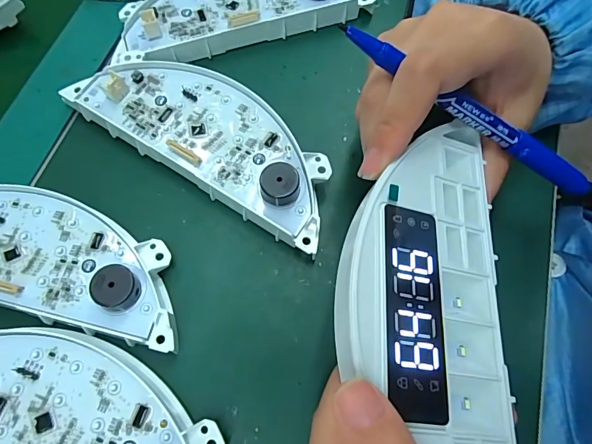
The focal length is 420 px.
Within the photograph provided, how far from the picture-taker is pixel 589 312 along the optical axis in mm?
327

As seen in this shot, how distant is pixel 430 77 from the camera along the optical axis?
0.518ft

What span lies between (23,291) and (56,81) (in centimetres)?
14.7

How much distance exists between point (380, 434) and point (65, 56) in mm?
299

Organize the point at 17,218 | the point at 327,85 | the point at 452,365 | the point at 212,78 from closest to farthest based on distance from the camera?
the point at 452,365, the point at 17,218, the point at 212,78, the point at 327,85

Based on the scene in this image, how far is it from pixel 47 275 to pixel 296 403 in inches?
5.51

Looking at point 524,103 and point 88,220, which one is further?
point 88,220

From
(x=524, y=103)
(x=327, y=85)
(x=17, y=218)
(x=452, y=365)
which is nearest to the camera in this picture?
(x=452, y=365)

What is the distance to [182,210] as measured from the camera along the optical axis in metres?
0.237

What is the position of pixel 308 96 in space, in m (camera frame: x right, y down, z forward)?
(0.008, -0.083, 0.275)

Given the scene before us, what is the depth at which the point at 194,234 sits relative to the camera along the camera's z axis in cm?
23.1

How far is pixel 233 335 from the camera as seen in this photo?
21.4 cm

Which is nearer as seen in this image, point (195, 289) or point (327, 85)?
point (195, 289)

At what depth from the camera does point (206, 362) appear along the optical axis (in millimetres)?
208

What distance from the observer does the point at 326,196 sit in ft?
0.809

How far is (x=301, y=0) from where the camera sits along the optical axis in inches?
11.38

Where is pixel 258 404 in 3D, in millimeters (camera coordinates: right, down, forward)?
(-18, 88, 201)

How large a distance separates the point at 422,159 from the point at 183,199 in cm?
13.5

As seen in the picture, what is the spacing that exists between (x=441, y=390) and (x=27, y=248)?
0.678 ft

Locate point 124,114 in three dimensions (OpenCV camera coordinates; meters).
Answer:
(-0.102, -0.064, 0.245)

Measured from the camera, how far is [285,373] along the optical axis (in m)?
0.207

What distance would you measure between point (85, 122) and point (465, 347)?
0.814ft
